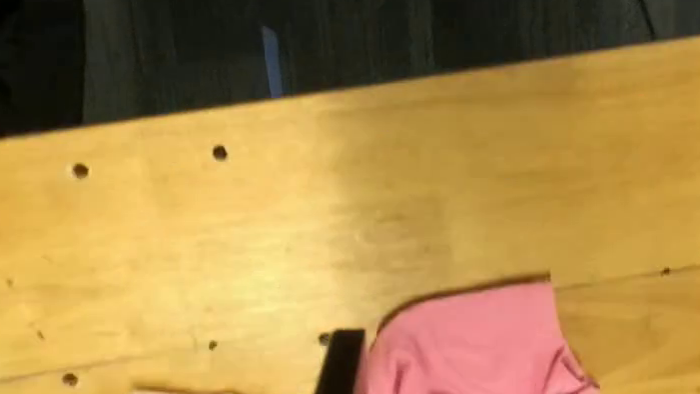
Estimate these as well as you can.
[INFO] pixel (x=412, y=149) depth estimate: 17.2 in
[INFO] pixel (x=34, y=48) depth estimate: 52.6 in
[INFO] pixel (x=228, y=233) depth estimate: 17.7 in
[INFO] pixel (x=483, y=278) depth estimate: 17.8 in
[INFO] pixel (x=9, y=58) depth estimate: 52.7 in
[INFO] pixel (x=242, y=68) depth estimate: 53.4 in
